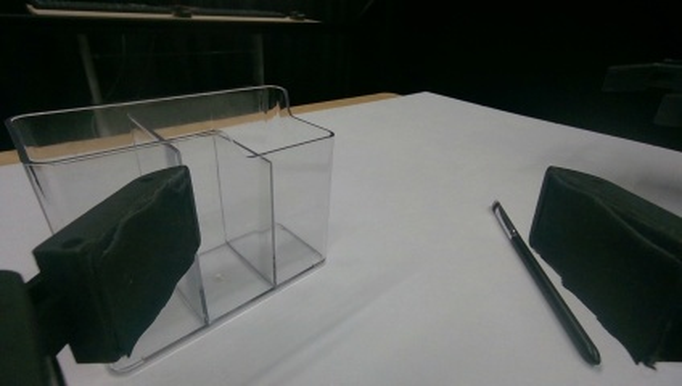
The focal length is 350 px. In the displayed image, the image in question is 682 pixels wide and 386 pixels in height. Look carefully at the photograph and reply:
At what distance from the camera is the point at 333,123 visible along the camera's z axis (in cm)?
49.8

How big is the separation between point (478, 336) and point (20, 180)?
372 millimetres

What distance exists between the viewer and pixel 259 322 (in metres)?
0.18

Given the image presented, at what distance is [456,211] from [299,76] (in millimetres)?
2532

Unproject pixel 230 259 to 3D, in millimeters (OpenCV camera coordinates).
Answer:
(-52, 32, 166)

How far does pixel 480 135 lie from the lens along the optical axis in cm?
49.2

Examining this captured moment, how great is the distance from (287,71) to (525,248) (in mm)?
2535

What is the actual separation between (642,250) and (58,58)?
2.03 m

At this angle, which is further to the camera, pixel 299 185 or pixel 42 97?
pixel 42 97

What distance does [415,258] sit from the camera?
9.32 inches

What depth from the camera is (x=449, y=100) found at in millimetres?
673

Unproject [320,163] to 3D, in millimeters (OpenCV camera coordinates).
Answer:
(-11, -16, 186)

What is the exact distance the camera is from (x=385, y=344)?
0.17 m

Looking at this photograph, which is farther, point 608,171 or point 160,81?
point 160,81

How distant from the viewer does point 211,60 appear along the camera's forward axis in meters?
1.95

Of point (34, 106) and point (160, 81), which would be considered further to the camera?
point (160, 81)

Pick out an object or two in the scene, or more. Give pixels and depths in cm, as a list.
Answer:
- organizer [245,209]: 16.1 cm
- pen [546,283]: 21.2 cm

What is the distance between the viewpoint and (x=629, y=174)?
396mm
